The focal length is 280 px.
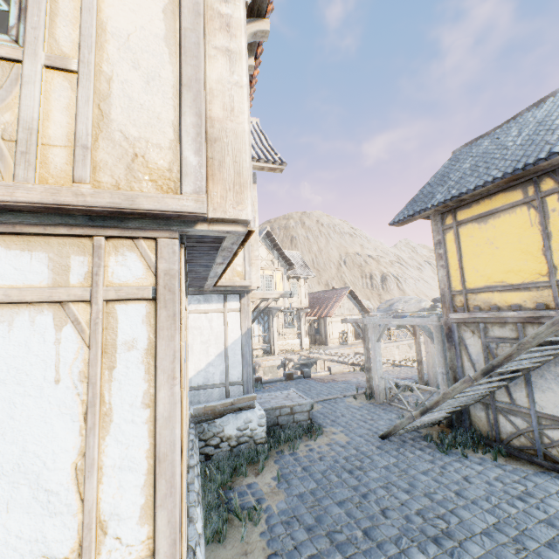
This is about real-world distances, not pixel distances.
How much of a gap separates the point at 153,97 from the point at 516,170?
665cm

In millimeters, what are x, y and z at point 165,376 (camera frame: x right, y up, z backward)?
(-813, -688, -1993)

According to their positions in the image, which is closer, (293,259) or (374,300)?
(293,259)

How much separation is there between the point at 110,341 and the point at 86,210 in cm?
91

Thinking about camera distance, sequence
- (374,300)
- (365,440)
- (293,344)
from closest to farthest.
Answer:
(365,440) → (293,344) → (374,300)

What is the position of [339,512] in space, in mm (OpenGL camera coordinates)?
(985, -3832, -4602)

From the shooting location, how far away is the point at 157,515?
186 centimetres

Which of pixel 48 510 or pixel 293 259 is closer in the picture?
pixel 48 510

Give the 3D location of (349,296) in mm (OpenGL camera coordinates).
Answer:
(7818, -1894, -31078)

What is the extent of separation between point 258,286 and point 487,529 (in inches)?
226

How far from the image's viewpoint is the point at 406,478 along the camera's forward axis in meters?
5.44

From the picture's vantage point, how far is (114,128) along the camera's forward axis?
197 cm

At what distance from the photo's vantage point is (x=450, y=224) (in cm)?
742

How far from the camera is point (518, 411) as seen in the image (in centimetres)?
598

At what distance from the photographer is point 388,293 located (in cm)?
7294

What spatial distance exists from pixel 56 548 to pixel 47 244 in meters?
1.92

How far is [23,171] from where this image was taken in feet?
5.70

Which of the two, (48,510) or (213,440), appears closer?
(48,510)

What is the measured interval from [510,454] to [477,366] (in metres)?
1.85

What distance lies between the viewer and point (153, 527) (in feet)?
6.16

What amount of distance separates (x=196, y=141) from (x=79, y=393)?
6.37 feet

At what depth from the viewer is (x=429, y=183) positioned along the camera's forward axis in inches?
362

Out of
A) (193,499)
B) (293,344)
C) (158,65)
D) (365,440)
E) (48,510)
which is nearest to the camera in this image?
(48,510)
